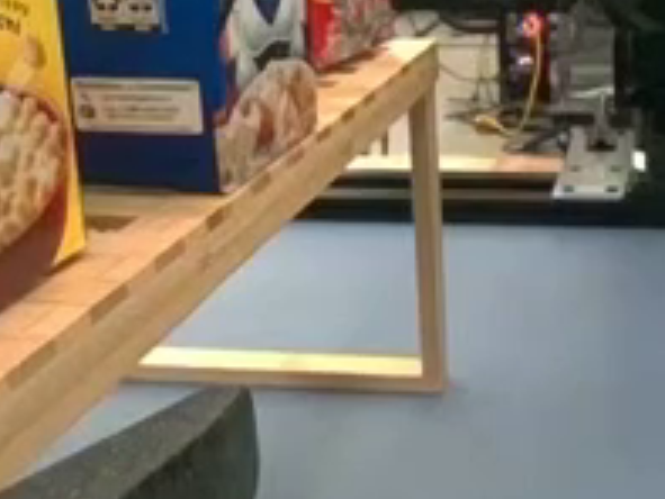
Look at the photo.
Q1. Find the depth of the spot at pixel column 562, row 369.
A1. 21.4 in

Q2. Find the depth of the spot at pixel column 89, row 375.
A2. 8.3 in

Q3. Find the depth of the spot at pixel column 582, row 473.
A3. 17.7 in

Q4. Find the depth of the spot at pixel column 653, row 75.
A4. 27.6 in

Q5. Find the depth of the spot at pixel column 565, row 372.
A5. 21.2 in

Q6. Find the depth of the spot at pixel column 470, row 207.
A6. 30.5 in

